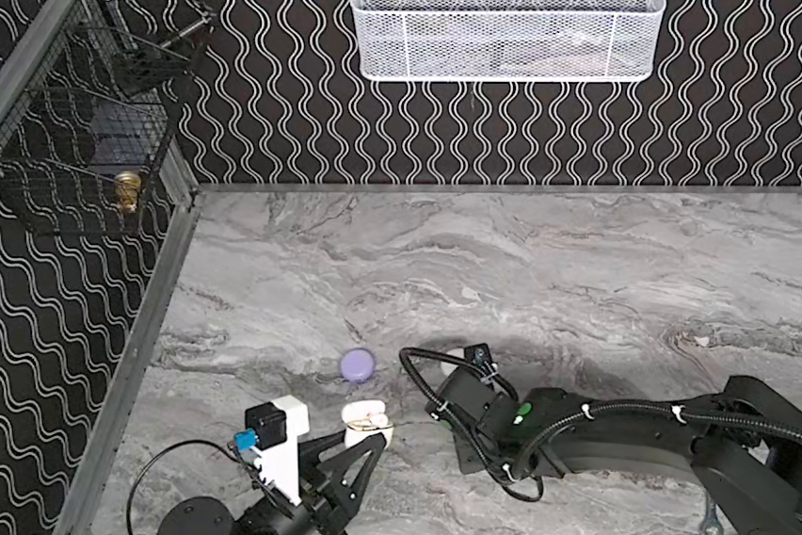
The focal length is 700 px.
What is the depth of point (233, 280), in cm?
111.3
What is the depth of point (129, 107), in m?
0.933
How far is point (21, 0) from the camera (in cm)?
83.3
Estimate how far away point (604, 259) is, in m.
1.145
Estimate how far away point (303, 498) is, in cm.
62.7
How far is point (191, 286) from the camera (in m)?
1.098
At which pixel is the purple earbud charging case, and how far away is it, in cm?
(358, 365), 100.4 cm
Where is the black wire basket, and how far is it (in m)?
(78, 137), 0.958 m
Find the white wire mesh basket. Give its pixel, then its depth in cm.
(462, 21), 103.8 cm
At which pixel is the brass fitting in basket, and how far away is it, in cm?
(127, 183), 83.1 cm
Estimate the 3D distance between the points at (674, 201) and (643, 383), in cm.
37.1
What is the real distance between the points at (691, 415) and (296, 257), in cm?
75.6
